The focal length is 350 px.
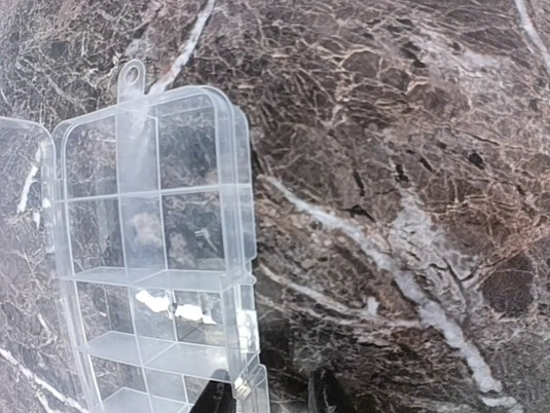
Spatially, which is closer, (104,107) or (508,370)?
(508,370)

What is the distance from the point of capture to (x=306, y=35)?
0.091 m

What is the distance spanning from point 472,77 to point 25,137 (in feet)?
0.566

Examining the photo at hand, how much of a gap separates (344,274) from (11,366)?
193 millimetres

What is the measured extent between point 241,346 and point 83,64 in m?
0.118

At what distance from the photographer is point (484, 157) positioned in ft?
0.260

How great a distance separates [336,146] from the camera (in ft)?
0.298

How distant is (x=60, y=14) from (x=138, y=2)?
49 mm

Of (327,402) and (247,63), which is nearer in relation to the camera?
(327,402)

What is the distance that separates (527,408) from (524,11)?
11.7 cm

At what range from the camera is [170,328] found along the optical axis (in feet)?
0.352

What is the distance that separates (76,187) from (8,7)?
0.129 m

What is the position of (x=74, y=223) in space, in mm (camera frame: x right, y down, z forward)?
(-77, 7, 120)

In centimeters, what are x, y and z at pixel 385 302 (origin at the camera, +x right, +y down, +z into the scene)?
(2.9, 2.6, 8.9)

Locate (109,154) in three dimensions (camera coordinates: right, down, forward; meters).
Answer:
(-0.057, -0.018, 0.112)

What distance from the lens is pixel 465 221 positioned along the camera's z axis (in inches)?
3.21

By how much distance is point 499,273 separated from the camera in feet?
0.260

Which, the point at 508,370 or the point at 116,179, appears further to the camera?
the point at 116,179

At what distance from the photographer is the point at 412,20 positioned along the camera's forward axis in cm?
8.2

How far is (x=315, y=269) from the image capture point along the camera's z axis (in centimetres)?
9.4

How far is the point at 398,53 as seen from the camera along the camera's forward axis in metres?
0.084
